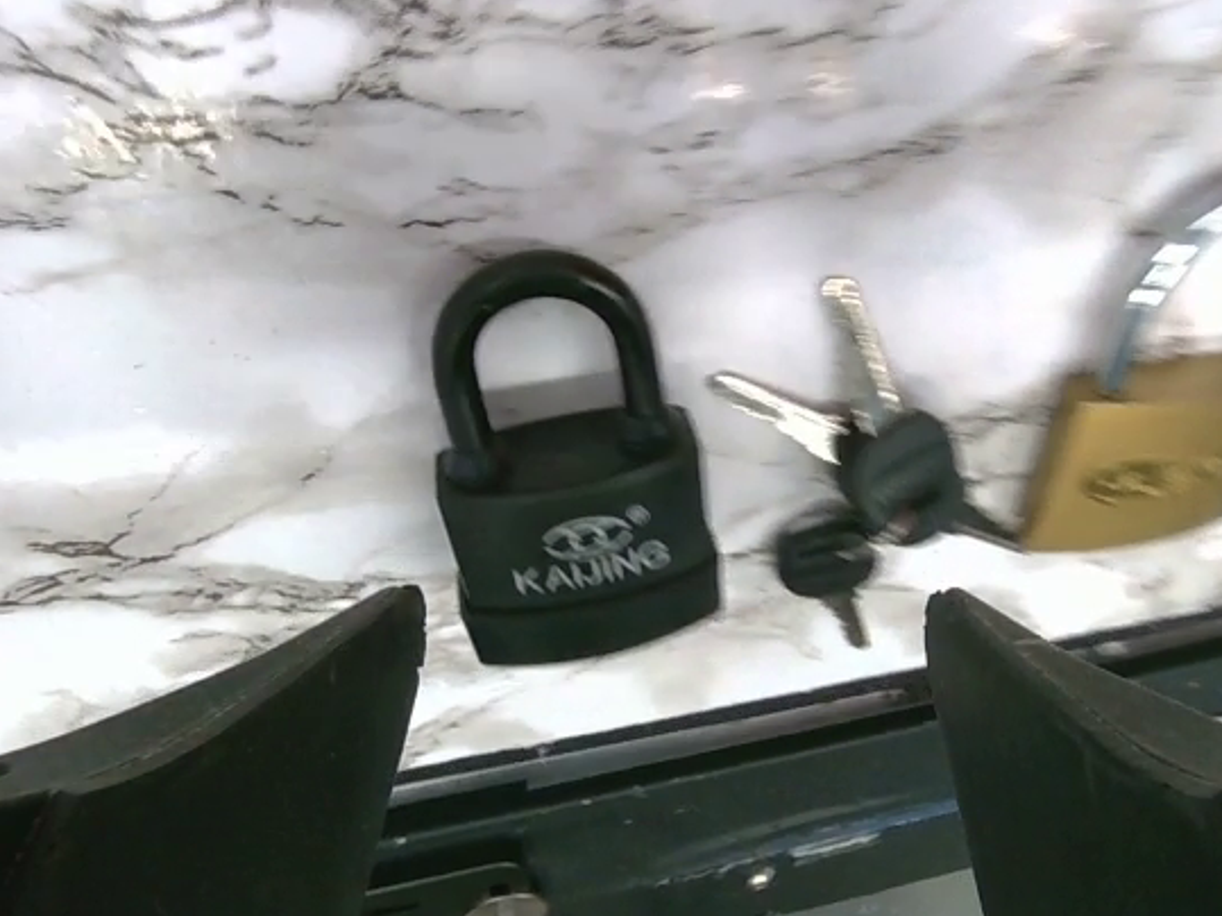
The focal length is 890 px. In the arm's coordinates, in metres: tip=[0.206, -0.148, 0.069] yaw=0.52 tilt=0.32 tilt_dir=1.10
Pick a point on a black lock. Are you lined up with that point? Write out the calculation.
Black lock: at (581, 543)
Going straight down, the gripper lands at: (635, 485)
Offset right in the image ≈ -0.012 m
Offset up in the image ≈ -0.011 m
Image right, in the arm's axes = (cos(yaw), sin(yaw)) = (cos(0.52), sin(0.52)) = (0.868, 0.497)
Image up, in the arm's axes = (-sin(yaw), cos(yaw)) = (-0.497, 0.868)
Move = offset right * image right + offset up * image up = -0.012 * (0.868, 0.497) + (-0.011) * (-0.497, 0.868) = (-0.005, -0.016) m
Target = tip + move = (0.206, -0.148) + (-0.005, -0.016) = (0.201, -0.164) m
Length of the move = sqrt((-0.005)^2 + (-0.016)^2) = 0.017 m
Lined up (within 0.02 m)? 0.017 < 0.02, so yes
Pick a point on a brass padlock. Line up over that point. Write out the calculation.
Brass padlock: at (1155, 445)
Going straight down, the gripper lands at: (635, 485)
Offset right in the image ≈ 0.130 m
Offset up in the image ≈ -0.021 m, ignoring height (the point only appears above the landing spot because of the viewpoint)
Image right, in the arm's axes = (cos(yaw), sin(yaw)) = (cos(0.52), sin(0.52)) = (0.868, 0.497)
Image up, in the arm's axes = (-sin(yaw), cos(yaw)) = (-0.497, 0.868)
Move = offset right * image right + offset up * image up = 0.130 * (0.868, 0.497) + (-0.021) * (-0.497, 0.868) = (0.123, 0.046) m
Target = tip + move = (0.206, -0.148) + (0.123, 0.046) = (0.329, -0.102) m
Length of the move = sqrt(0.123^2 + 0.046^2) = 0.131 m
Lined up before moving (within 0.02 m)? 0.131 >= 0.02, so no
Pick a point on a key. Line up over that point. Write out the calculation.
Key: at (824, 549)
Going straight down, the gripper lands at: (635, 485)
Offset right in the image ≈ 0.049 m
Offset up in the image ≈ -0.047 m
Image right, in the arm's axes = (cos(yaw), sin(yaw)) = (cos(0.52), sin(0.52)) = (0.868, 0.497)
Image up, in the arm's axes = (-sin(yaw), cos(yaw)) = (-0.497, 0.868)
Move = offset right * image right + offset up * image up = 0.049 * (0.868, 0.497) + (-0.047) * (-0.497, 0.868) = (0.066, -0.016) m
Target = tip + move = (0.206, -0.148) + (0.066, -0.016) = (0.272, -0.164) m
Length of the move = sqrt(0.066^2 + (-0.016)^2) = 0.068 m
Lined up before moving (within 0.02 m)? 0.068 >= 0.02, so no
